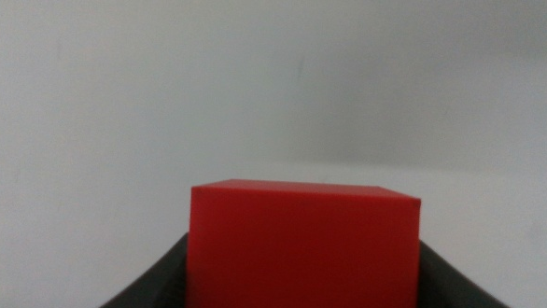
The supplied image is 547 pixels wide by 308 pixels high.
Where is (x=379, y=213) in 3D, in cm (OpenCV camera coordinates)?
(2.4, 1.4, 9.7)

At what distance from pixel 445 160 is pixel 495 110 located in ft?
0.110

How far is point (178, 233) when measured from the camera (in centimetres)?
20.6

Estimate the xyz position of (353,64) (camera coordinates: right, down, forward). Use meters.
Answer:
(0.039, -0.043, 0.205)

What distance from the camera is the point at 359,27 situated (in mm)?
204

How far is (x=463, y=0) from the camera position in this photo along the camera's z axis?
204mm

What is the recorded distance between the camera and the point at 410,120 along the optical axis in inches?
8.08

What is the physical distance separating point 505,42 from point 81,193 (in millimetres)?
218

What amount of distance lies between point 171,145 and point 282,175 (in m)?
0.056

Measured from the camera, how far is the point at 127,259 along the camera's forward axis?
0.677 feet

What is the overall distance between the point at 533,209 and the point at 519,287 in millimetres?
38

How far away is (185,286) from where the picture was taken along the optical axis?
9.6 cm

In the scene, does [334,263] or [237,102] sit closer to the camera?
[334,263]

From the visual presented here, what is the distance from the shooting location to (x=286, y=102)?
0.671 ft

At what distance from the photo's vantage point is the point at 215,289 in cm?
9.6

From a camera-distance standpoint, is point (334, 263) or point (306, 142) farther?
point (306, 142)

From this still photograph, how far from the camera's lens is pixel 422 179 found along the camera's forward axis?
8.07 inches

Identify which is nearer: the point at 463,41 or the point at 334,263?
the point at 334,263

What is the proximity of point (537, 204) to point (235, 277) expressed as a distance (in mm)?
173

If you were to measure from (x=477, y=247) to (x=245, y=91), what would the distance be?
0.443 ft

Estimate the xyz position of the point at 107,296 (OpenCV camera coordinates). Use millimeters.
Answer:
(-81, 69, 207)
